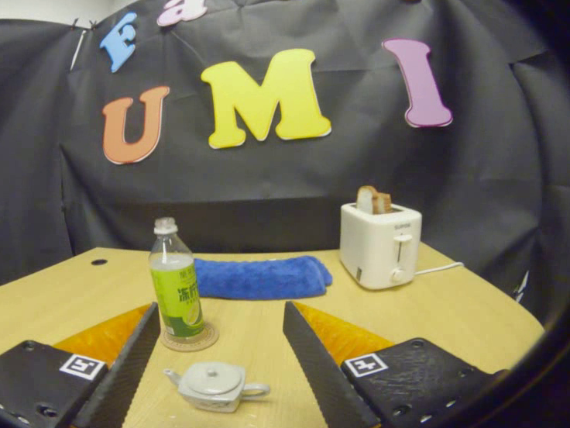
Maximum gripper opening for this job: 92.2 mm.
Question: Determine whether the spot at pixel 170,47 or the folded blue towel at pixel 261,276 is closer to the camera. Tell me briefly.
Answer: Going with the folded blue towel at pixel 261,276.

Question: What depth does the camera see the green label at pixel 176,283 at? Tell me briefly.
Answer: About 27.6 cm.

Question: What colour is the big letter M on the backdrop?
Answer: The letter M is yellow.

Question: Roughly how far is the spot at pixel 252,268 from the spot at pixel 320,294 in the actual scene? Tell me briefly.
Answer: Close to 18.2 cm.

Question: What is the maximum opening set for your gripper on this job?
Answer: My maximum gripper opening is set to 92.2 mm.

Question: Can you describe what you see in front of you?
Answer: I see my gripper's two fingers over a wooden table holding a bottle on a coaster, a small teapot, a folded towel and a toaster with bread in it, with colourful letters on a dark cloth behind.

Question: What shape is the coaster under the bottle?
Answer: Round and flat

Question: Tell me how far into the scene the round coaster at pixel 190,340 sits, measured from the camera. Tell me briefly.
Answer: 30.4 cm or so.

